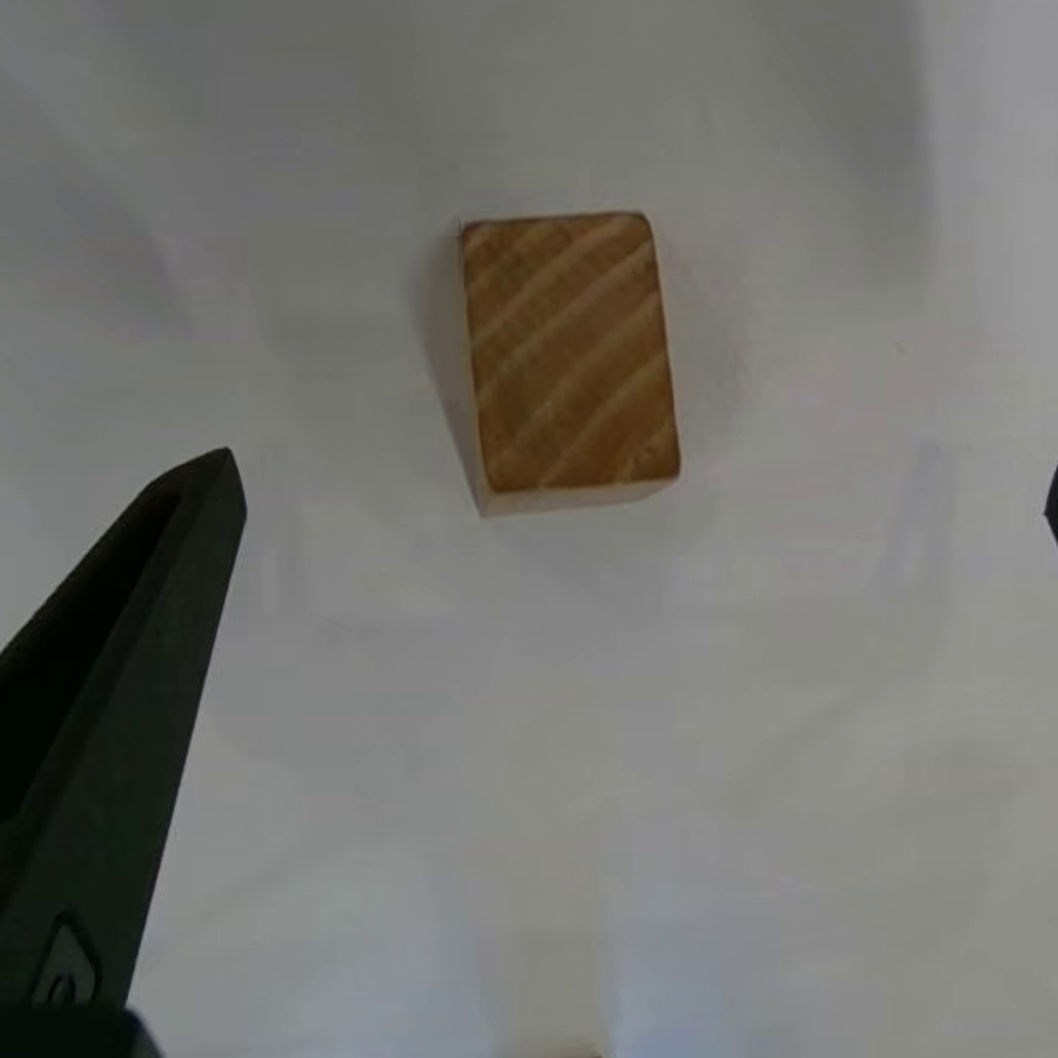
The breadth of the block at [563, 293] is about 2.5 cm.
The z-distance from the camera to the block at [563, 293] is 13.6 cm.
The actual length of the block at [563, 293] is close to 3.6 cm.
